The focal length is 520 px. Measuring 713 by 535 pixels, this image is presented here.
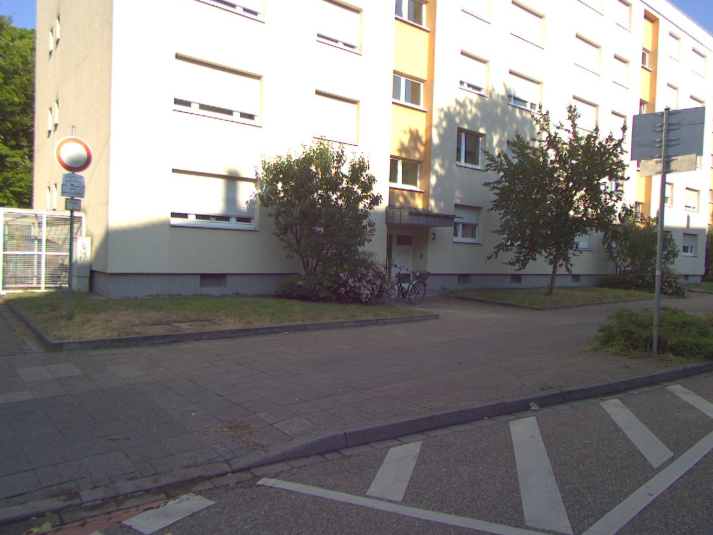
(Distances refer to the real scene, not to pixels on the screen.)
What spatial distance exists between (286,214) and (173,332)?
23.6 ft

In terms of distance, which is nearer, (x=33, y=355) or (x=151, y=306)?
(x=33, y=355)

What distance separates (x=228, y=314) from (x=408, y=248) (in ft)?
33.7

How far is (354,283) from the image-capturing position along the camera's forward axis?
500 inches

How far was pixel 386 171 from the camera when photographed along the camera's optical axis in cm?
1709

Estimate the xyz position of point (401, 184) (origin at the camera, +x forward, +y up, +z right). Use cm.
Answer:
(1822, 277, 153)

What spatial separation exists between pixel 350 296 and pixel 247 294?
2.75m

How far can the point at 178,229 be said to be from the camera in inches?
500

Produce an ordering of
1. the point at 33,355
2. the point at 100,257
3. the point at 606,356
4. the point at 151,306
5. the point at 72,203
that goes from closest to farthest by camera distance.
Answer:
the point at 33,355
the point at 606,356
the point at 151,306
the point at 100,257
the point at 72,203

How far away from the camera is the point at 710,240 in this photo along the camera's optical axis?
1412 inches

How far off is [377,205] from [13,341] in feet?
38.4

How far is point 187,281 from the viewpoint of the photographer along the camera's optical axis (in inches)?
511

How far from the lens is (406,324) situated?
10.8 meters

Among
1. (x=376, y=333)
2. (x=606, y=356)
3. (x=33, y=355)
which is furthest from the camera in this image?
(x=376, y=333)

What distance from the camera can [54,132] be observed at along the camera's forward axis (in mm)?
17160

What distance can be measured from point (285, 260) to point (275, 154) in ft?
9.48

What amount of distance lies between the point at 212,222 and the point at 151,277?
2157mm

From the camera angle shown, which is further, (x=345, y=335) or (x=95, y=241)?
(x=95, y=241)

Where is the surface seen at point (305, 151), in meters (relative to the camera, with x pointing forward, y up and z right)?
(12.65, 2.75, -1.27)

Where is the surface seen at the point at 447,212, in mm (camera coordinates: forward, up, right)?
(19074, 1920, 3263)

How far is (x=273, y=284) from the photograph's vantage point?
14.6 meters

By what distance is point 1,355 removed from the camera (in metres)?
6.08

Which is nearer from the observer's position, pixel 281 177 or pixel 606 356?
pixel 606 356
